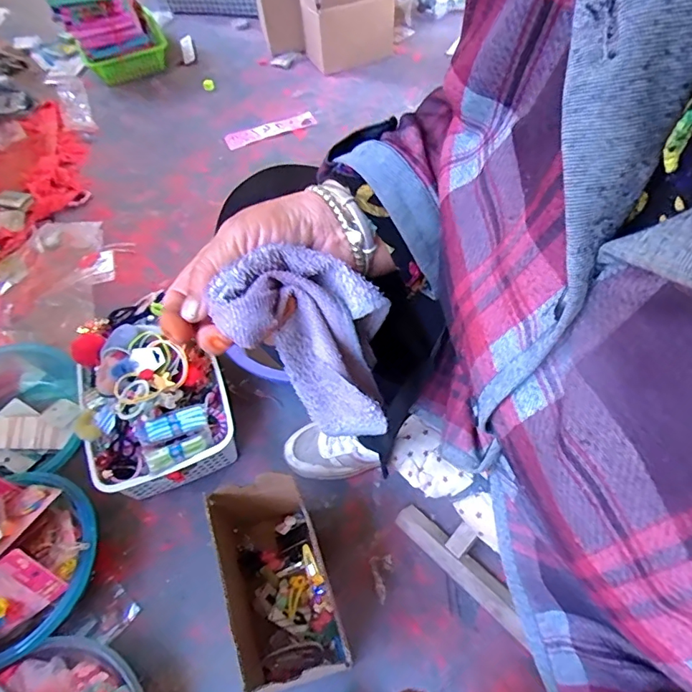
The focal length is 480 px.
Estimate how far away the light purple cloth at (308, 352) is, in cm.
28.4
